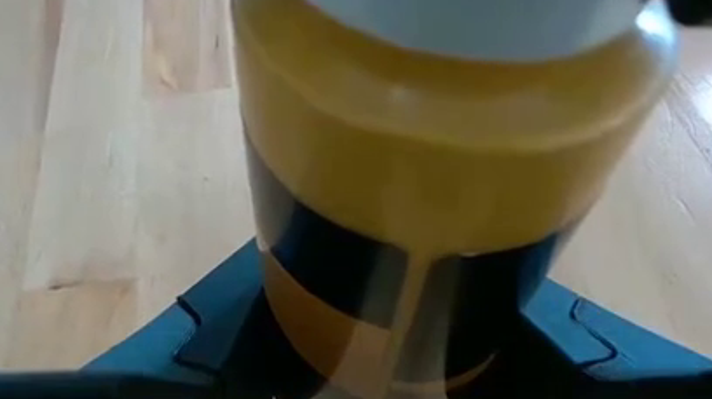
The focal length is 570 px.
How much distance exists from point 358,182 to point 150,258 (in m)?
0.188

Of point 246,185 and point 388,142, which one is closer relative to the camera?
point 388,142

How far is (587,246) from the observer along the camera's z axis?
0.238m

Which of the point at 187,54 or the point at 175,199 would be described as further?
the point at 187,54

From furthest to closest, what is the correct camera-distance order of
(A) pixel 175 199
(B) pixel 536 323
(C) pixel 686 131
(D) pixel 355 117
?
(C) pixel 686 131, (A) pixel 175 199, (B) pixel 536 323, (D) pixel 355 117

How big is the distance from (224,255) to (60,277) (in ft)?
0.209

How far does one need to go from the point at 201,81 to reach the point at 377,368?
225 mm

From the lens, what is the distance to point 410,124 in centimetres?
5.0

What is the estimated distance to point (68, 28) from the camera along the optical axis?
28.8 cm

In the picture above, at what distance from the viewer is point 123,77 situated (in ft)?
0.889

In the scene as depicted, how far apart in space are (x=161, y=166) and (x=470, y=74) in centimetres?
21.7

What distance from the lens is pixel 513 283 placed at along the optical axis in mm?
68

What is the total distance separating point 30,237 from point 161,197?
0.177ft

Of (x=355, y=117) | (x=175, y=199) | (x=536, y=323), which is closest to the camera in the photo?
(x=355, y=117)

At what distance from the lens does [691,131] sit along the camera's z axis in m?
0.274

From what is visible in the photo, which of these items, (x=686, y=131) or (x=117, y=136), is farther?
(x=686, y=131)

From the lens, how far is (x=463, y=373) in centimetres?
8.3

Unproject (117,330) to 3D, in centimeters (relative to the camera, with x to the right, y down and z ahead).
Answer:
(-8.8, 4.8, 20.6)

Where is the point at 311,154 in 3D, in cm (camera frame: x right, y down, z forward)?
(-0.4, -0.4, 5.5)

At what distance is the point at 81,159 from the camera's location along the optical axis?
245 mm

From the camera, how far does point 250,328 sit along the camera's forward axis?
2.85 inches

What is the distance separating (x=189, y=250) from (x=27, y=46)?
154 mm

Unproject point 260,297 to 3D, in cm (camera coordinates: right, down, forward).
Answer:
(-1.3, 1.3, 7.9)
